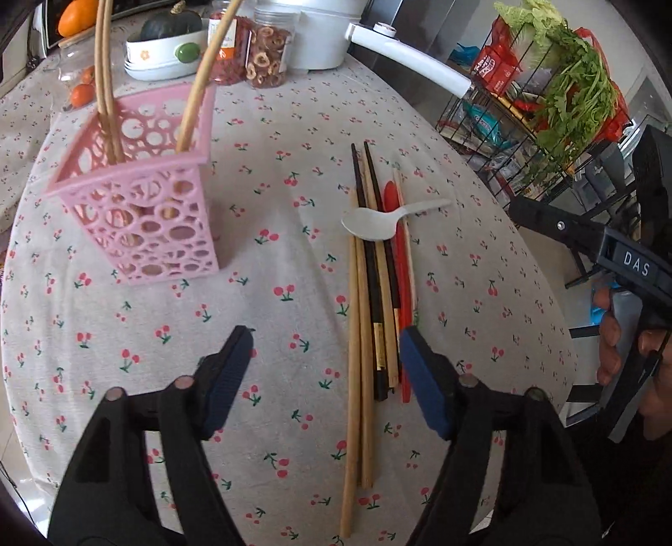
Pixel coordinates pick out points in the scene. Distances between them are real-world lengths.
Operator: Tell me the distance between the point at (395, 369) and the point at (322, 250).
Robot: 10.0 cm
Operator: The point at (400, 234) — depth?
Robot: 20.6 cm
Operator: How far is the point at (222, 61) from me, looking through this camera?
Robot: 23.9 cm
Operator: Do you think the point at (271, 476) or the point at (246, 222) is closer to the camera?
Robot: The point at (271, 476)
